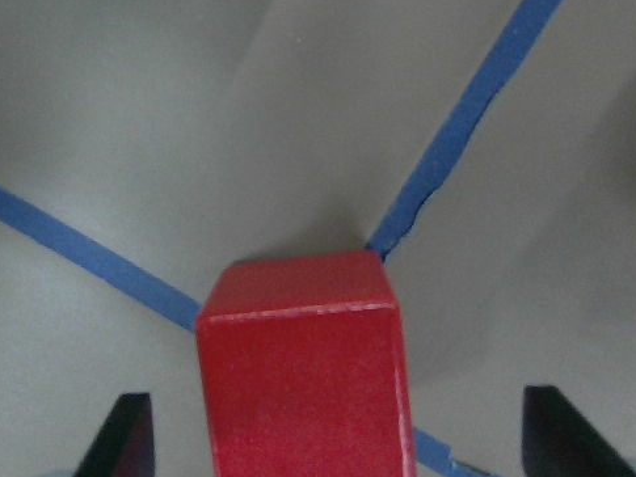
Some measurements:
In the wrist camera view, aligning the jaws with the red block at (302, 353) takes a move of 0.9 cm to the left and 2.0 cm up.
